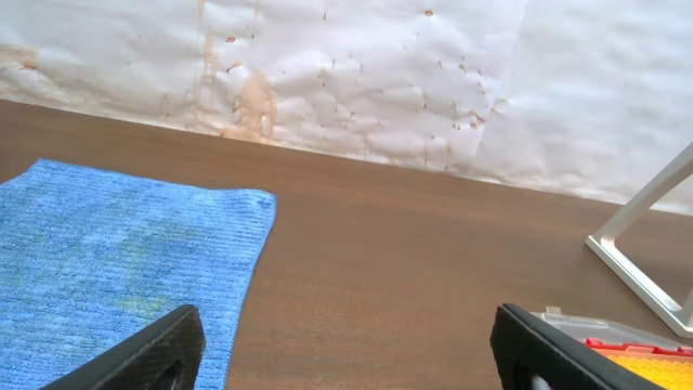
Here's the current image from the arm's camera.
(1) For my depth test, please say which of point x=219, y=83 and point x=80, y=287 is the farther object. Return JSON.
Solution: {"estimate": "point x=219, y=83"}
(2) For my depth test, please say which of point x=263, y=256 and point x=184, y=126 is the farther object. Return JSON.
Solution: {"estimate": "point x=184, y=126"}
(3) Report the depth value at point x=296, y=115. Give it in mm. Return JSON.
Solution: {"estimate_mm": 570}
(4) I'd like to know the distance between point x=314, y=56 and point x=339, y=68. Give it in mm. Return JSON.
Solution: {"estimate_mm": 42}
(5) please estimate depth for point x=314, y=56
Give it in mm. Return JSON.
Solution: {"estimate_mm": 531}
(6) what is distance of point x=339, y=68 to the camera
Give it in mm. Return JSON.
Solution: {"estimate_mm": 539}
